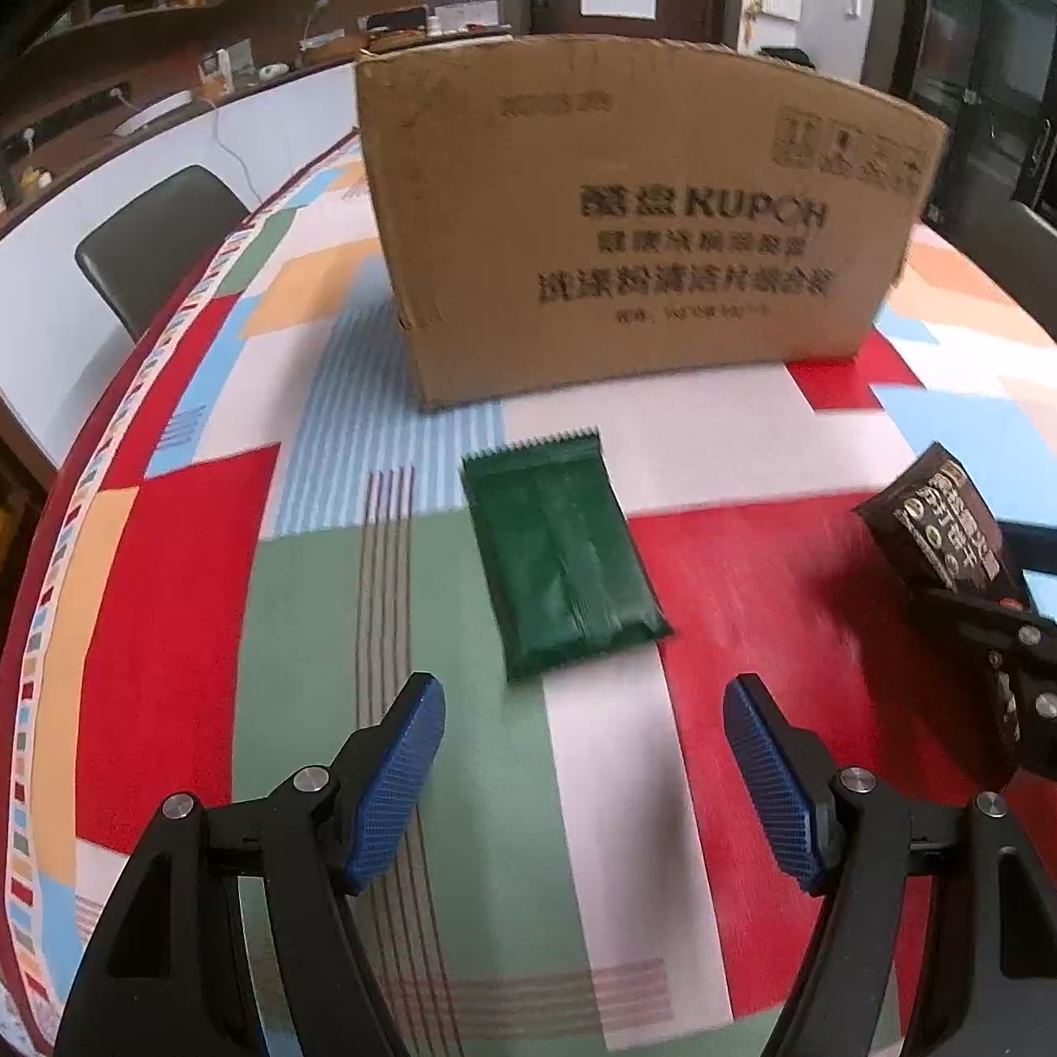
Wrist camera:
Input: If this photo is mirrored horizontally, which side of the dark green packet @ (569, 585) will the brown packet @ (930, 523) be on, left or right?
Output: Left.
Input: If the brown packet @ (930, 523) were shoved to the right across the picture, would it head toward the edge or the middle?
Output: The edge.
